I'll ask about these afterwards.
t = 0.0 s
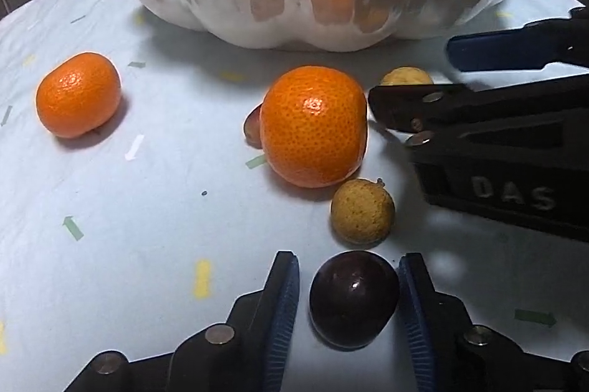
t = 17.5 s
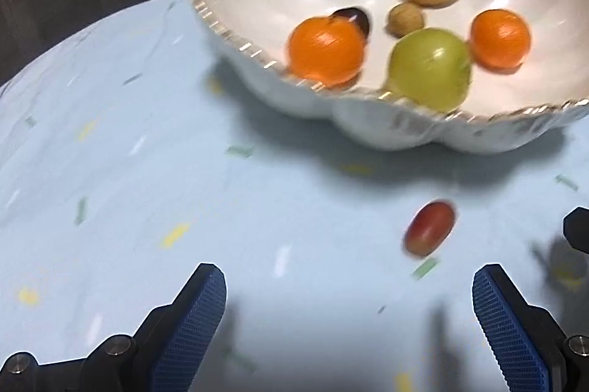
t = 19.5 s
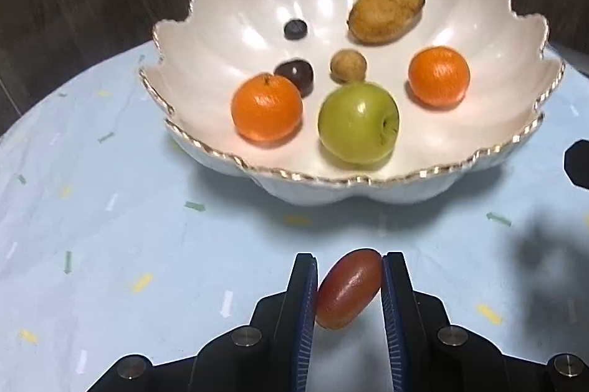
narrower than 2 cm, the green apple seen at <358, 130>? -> No.
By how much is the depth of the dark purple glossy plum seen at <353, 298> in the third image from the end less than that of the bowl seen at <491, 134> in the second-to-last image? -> 5.1 cm.
